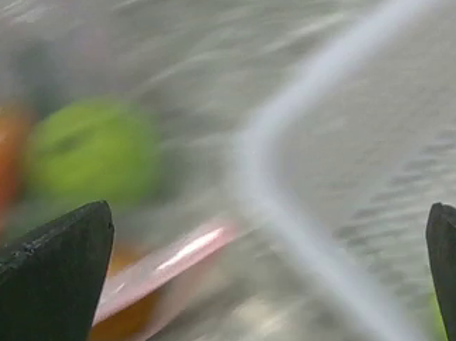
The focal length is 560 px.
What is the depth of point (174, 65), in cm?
39.7
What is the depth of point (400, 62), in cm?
28.7
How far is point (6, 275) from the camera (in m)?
0.10
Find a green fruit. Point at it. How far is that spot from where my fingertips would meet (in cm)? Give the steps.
Where the fingertips would meet: at (266, 218), depth ≈ 14.9 cm
Green fruit: at (92, 151), depth ≈ 32.2 cm
Ahead = object depth − fingertip depth = 32.2 − 14.9 = 17.3 cm
Right of the fingertips ≈ -10.7 cm
Down from the fingertips ≈ -1.7 cm
Straight-line distance = √(ahead² + right² + down²) = √(17.3² + (-10.7)² + (-1.7)²) = 20.4 cm
